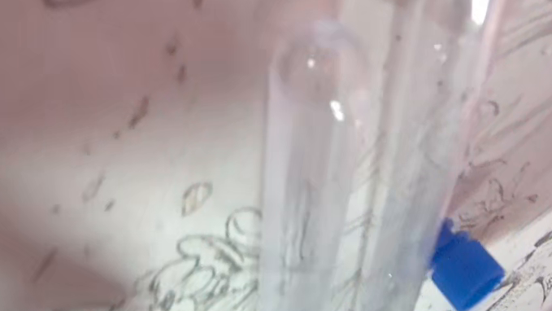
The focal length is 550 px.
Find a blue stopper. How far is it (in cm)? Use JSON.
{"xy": [466, 271], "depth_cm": 13.7}
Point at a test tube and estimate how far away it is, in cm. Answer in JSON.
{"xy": [319, 75], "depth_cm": 8.4}
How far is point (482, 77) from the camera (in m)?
0.110
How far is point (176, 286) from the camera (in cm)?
10.0
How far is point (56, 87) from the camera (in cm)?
6.1
